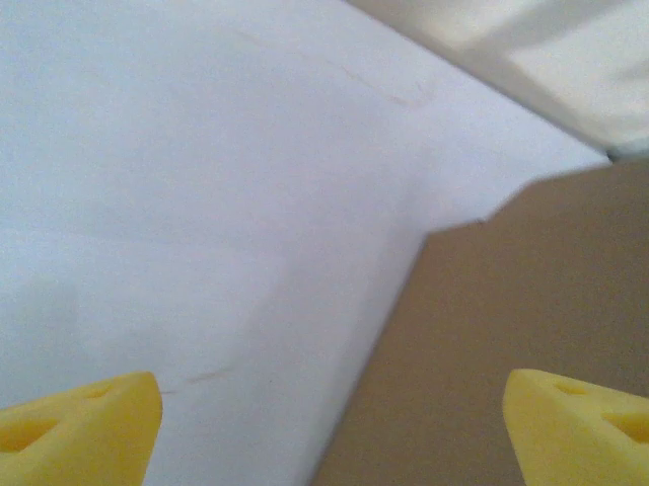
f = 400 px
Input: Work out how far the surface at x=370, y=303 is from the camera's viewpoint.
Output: 0.289 m.
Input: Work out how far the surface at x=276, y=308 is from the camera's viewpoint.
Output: 0.245 m.
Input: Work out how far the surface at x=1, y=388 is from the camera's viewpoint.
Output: 0.167 m.
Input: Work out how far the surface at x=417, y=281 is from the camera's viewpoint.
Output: 0.295 m.
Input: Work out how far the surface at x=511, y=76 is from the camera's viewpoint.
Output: 0.445 m.
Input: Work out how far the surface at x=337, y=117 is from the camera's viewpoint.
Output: 0.294 m.
